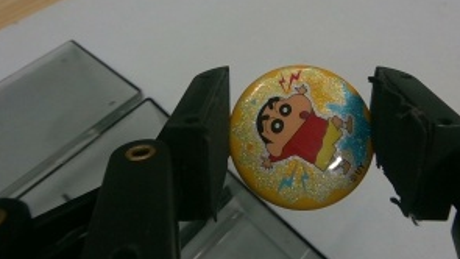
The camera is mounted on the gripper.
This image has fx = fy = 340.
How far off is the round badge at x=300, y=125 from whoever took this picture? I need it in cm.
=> 8.9 centimeters
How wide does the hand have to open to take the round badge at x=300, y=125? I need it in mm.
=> 37 millimeters
